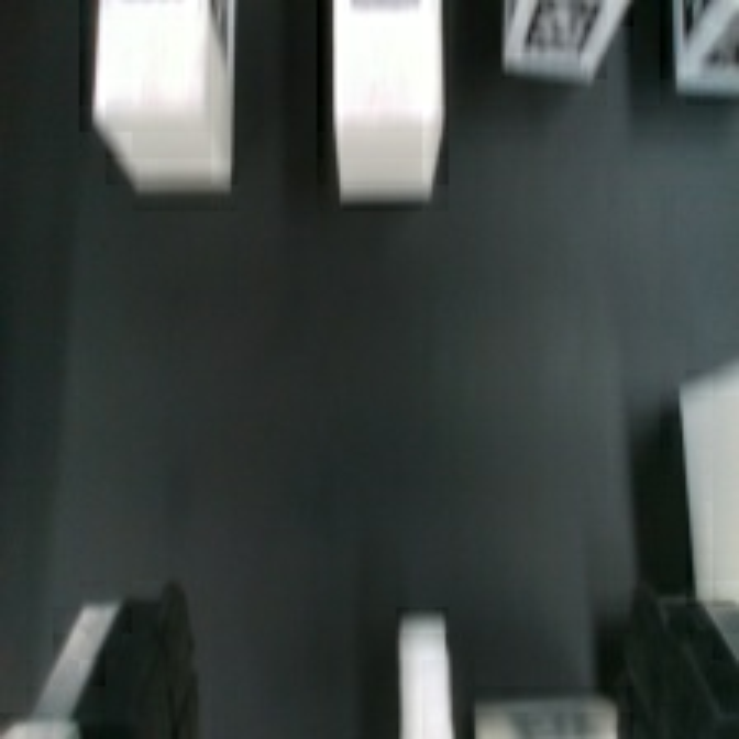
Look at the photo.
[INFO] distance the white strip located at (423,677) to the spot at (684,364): 10.3 cm
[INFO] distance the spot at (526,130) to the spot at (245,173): 9.4 cm
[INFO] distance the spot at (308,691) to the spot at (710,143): 16.6 cm
